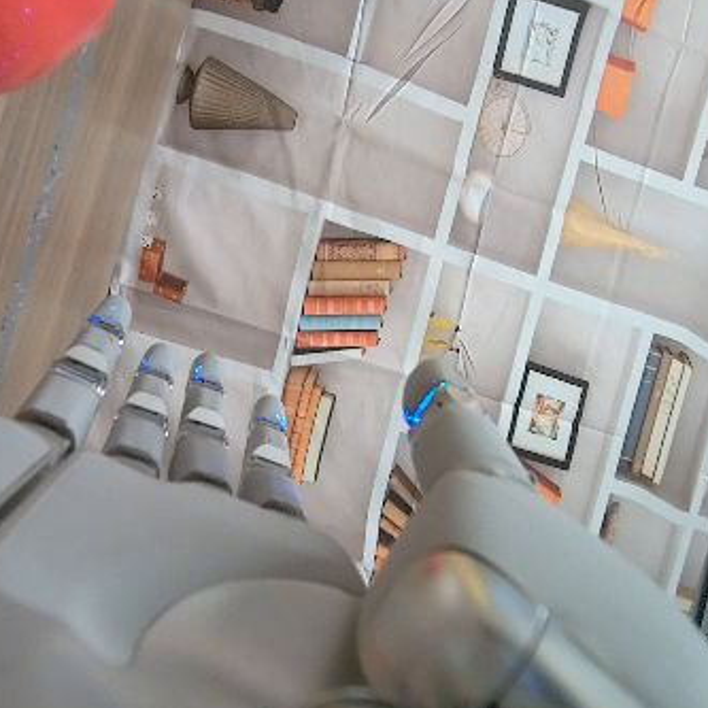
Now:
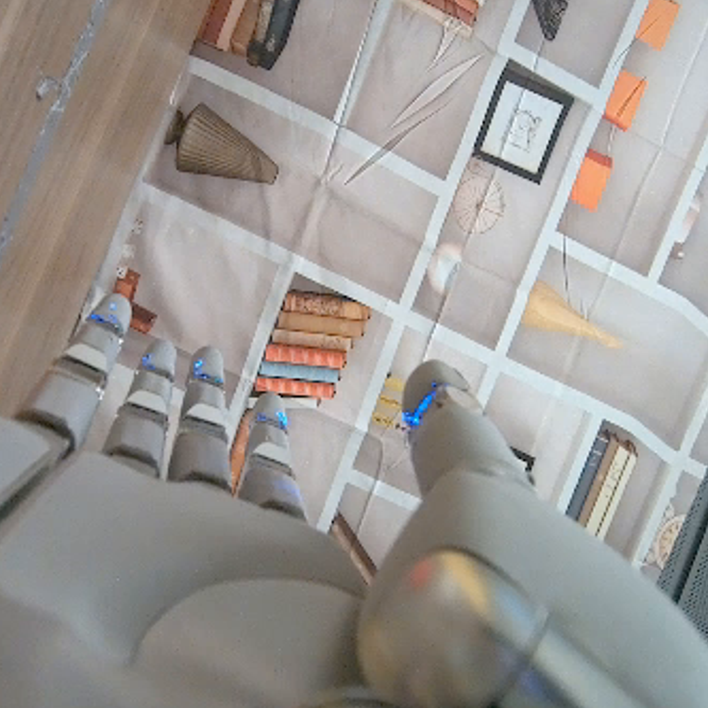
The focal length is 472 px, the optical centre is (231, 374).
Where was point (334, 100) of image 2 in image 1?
[346, 36]
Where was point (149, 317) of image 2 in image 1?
[181, 285]
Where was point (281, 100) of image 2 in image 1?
[291, 43]
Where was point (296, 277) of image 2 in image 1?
[327, 224]
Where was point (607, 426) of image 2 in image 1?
[658, 340]
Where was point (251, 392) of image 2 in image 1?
[294, 350]
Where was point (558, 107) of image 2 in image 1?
[574, 15]
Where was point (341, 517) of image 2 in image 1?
[398, 469]
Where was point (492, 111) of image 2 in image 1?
[507, 28]
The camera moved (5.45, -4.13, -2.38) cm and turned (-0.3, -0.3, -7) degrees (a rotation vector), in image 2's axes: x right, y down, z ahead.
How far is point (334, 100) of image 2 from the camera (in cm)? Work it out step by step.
In image 1: (346, 36)
Lens distortion: small, but non-square pixels can throw off triangulation
Depth ~ 56.5 cm
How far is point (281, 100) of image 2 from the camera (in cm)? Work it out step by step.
In image 1: (291, 43)
Lens distortion: small, but non-square pixels can throw off triangulation
Depth ~ 56.0 cm
